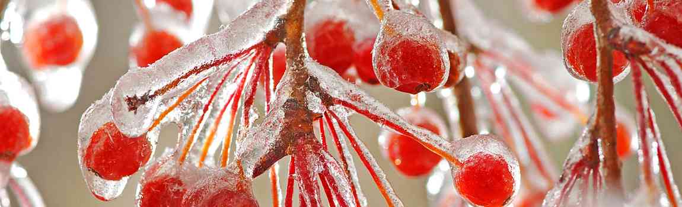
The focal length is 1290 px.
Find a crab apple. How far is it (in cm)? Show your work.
Pixel: (115, 153)
Opposite edges: (83, 155), (150, 152)
Size in pixels = sqrt((150 - 83)^2 + (155 - 152)^2) = 67 px
Actual size: about 1.1 cm
Depth = focal length * actual size / size in pixels = 1290 * 1.1 / 67 = 21.2 cm
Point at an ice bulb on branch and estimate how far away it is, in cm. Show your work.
Pixel: (410, 54)
Opposite edges: (386, 12), (430, 90)
Size in pixels = sqrt((430 - 386)^2 + (90 - 12)^2) = 90 px
Actual size: about 1.4 cm
Depth = focal length * actual size / size in pixels = 1290 * 1.4 / 90 = 20.1 cm
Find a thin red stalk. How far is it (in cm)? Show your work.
Pixel: (642, 125)
Opposite edges: (634, 60), (649, 190)
Size in pixels = sqrt((649 - 634)^2 + (190 - 60)^2) = 131 px
Actual size: about 2.1 cm
Depth = focal length * actual size / size in pixels = 1290 * 2.1 / 131 = 20.7 cm
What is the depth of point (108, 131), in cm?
21.1
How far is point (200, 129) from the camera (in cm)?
21.2
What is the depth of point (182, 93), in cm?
20.7
